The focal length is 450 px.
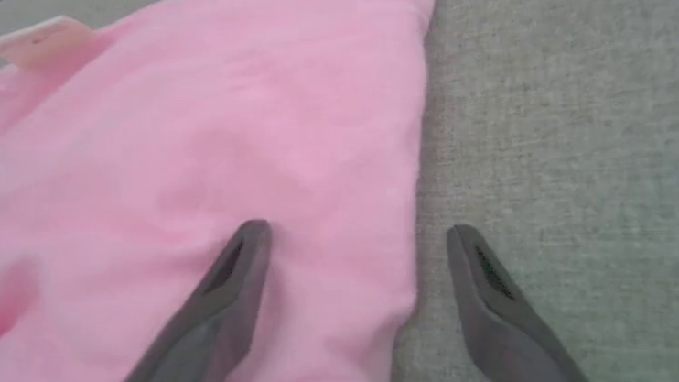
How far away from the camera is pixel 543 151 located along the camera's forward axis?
0.104 m

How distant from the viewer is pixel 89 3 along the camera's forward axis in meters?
0.276

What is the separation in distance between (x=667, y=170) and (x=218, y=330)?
92 mm

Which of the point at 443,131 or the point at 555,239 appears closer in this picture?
the point at 555,239

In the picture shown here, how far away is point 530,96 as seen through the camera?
11.0 centimetres

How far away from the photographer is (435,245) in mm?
108

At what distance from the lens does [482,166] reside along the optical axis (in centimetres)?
10.9

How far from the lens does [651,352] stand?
81mm

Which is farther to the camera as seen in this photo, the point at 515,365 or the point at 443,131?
the point at 443,131

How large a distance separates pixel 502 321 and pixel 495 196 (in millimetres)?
36

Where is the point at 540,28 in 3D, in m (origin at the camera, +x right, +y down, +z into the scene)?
(0.052, -0.042, 0.116)

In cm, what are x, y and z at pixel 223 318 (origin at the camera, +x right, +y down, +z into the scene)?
(-2.0, 2.2, 7.8)

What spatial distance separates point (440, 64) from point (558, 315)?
2.85 inches

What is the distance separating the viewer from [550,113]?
10.6 centimetres

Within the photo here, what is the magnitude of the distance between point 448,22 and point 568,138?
51mm

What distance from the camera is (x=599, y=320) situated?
0.283ft
